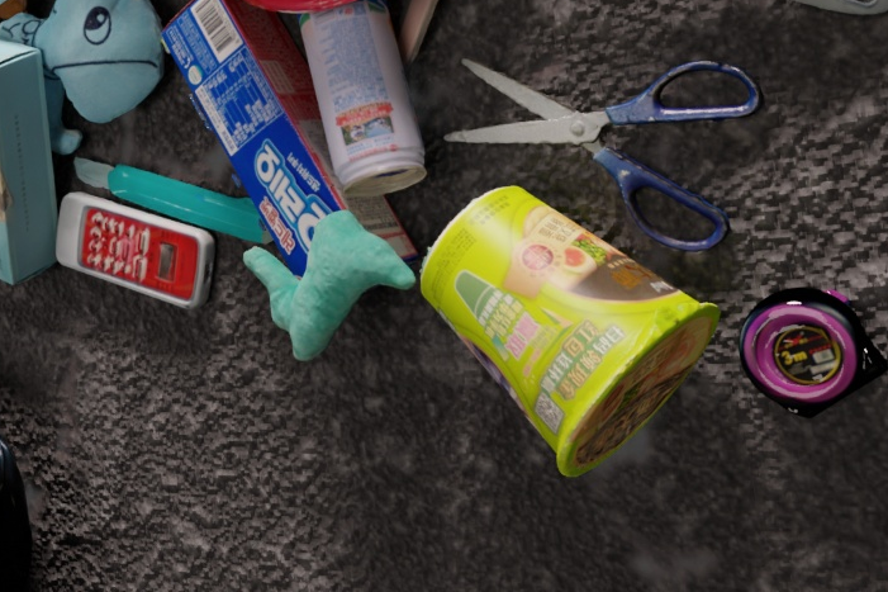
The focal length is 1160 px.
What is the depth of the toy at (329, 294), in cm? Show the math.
Opposite edges: (272, 319), (392, 247)
Physical size ≈ 7.9 cm
Size in pixels = sqrt((392 - 272)^2 + (319 - 247)^2) = 140 px
Distance from the camera = focal length * physical size / size in pixels = 1160 * 7.9 / 140 = 65.5 cm
